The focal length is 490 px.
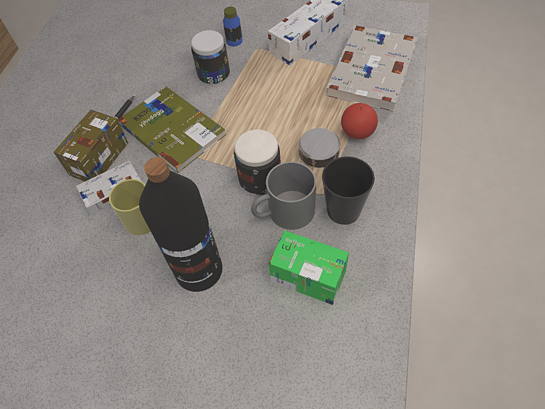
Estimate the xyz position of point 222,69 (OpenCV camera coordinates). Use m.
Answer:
(-0.116, -0.314, 1.127)

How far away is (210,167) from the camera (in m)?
1.021

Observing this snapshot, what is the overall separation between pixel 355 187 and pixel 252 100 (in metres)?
0.349

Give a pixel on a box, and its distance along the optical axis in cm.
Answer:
[308, 266], 80.2 cm

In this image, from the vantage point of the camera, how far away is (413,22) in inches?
48.84

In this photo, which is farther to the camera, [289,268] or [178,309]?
[178,309]

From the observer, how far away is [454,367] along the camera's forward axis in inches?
58.88

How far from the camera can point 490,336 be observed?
1.542 metres

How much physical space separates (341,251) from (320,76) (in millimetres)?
509

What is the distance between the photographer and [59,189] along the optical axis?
1.010 m

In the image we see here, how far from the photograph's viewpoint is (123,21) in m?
1.308

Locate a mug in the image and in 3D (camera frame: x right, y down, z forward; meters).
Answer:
[289,189], at (0.033, -0.031, 0.967)

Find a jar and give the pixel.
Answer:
[210, 56]

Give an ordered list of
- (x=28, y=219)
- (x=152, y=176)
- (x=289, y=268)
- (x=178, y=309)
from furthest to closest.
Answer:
(x=28, y=219) → (x=178, y=309) → (x=289, y=268) → (x=152, y=176)

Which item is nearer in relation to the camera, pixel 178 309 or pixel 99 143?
pixel 178 309

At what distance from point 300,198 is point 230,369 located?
352mm

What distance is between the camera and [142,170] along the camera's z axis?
3.370 ft

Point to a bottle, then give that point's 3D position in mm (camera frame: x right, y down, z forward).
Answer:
(180,226), at (-130, 31, 684)

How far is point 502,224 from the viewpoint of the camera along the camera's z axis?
1.757m

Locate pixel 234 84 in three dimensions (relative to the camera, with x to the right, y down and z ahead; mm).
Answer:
(-91, -283, 1151)

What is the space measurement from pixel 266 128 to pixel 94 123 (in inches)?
14.15
